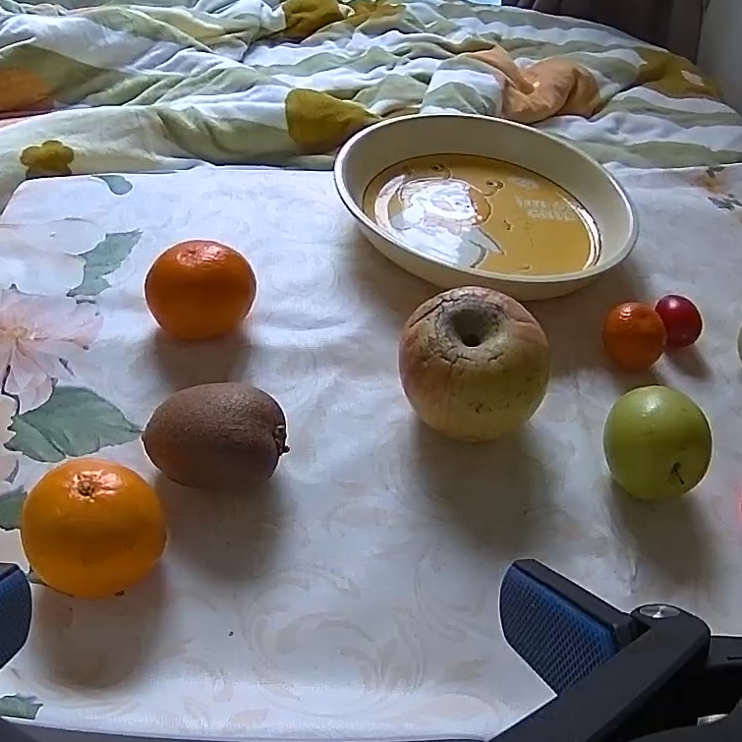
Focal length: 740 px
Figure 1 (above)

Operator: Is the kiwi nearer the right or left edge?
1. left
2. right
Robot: 1
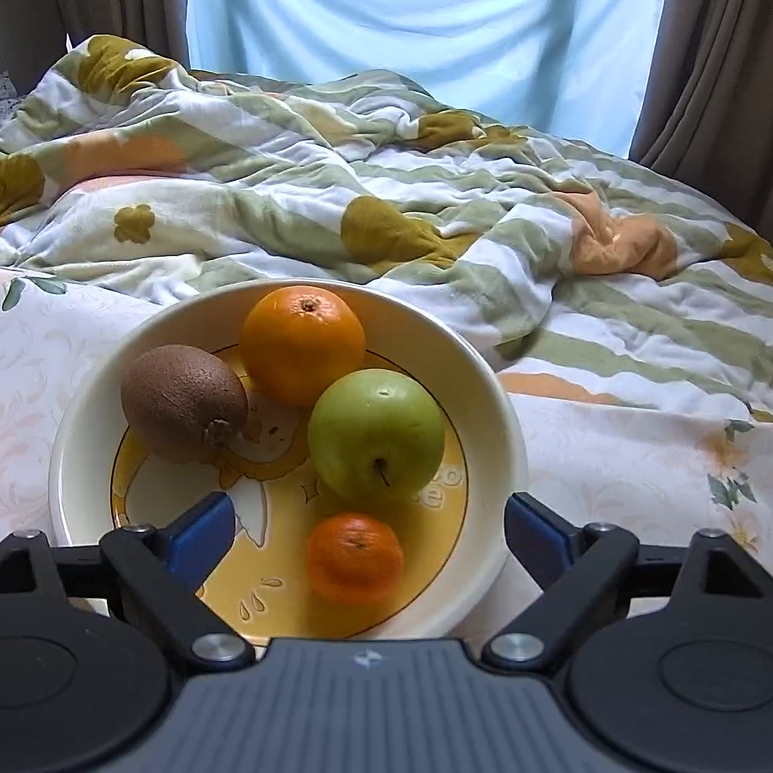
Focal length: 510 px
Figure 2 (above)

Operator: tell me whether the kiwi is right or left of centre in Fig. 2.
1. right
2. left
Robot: 2
